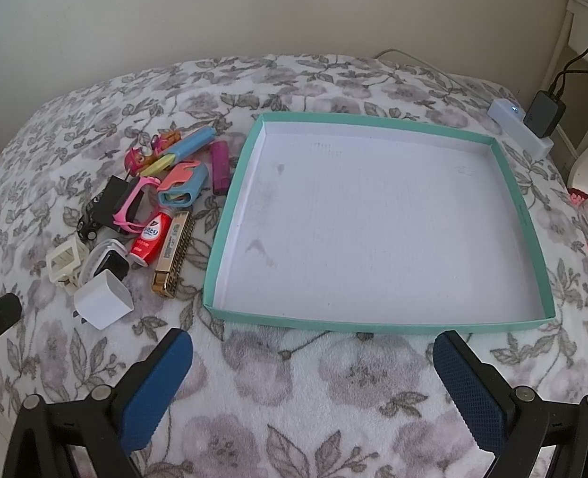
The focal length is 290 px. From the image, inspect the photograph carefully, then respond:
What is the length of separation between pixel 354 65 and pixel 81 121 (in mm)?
553

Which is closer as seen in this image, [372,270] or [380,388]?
[380,388]

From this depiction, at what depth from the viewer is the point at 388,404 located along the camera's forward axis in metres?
0.180

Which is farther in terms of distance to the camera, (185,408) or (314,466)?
(185,408)

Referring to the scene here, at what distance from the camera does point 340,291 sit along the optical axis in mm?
229

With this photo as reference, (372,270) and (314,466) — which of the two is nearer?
(314,466)

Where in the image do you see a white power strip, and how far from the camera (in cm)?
(519,125), 31.3 cm

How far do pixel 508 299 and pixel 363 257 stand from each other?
0.145 metres

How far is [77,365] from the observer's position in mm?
203

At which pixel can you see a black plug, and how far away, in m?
(544, 114), 0.265 m

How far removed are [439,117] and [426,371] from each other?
0.338 m

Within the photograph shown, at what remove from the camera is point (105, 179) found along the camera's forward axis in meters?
0.334

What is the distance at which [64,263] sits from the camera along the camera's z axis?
250mm

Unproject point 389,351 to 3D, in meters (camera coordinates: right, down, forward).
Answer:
(0.072, 0.086, 0.202)

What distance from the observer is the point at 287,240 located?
0.846 ft

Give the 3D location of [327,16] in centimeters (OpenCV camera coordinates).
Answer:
(5.6, -42.1, 42.9)

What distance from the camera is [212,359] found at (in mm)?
208

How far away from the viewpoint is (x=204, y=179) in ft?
0.956

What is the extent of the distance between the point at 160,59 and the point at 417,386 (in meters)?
0.752

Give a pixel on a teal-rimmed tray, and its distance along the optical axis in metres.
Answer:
(229, 215), 0.253 metres
